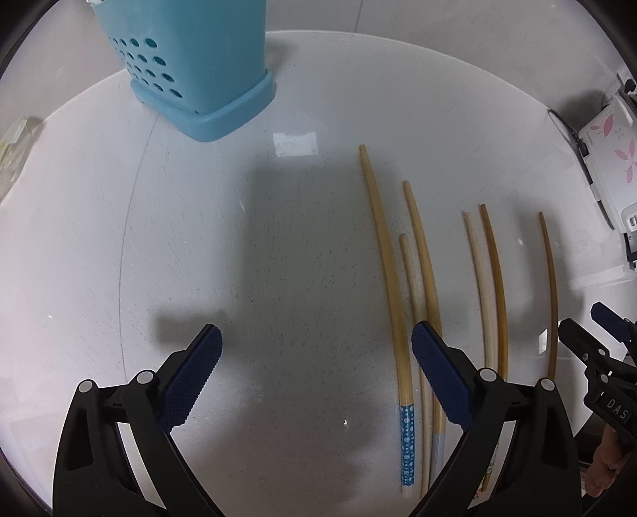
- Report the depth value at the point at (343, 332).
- 12.6 centimetres
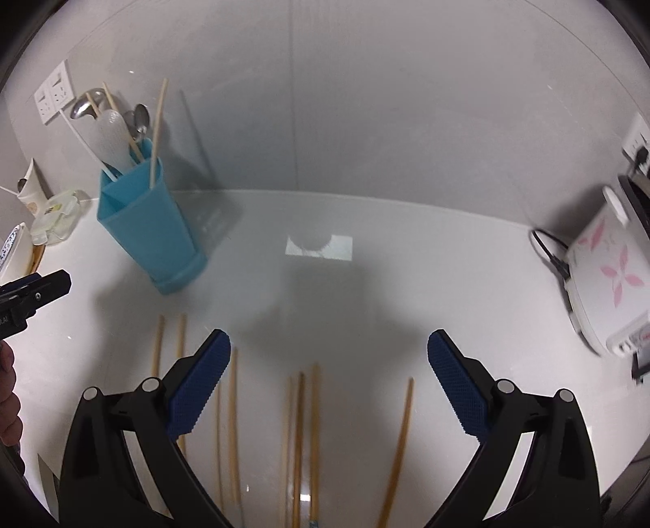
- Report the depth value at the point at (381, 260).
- 29.8 centimetres
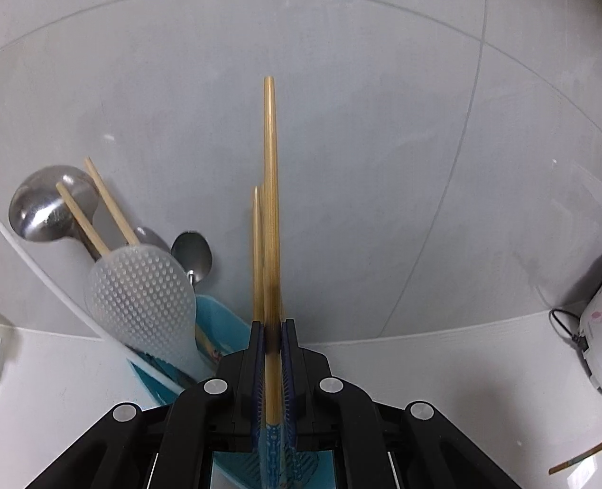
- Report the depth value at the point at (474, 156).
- 20.7 centimetres
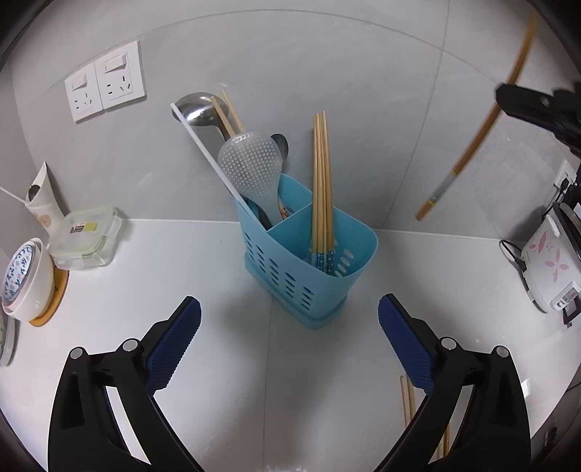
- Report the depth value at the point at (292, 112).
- 25.1 centimetres
